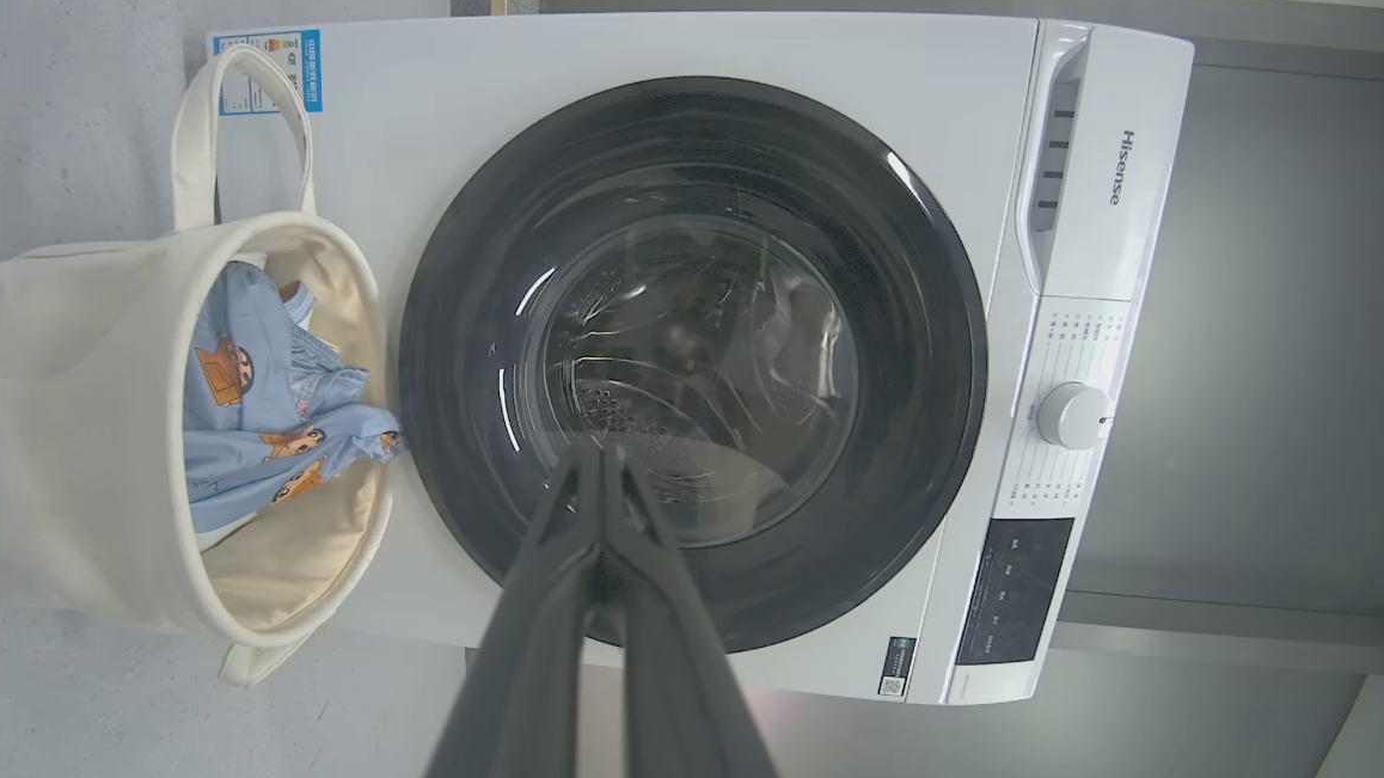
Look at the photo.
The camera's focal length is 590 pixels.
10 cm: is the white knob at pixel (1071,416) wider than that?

no

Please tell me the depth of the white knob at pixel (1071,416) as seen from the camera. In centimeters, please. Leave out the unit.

47.0

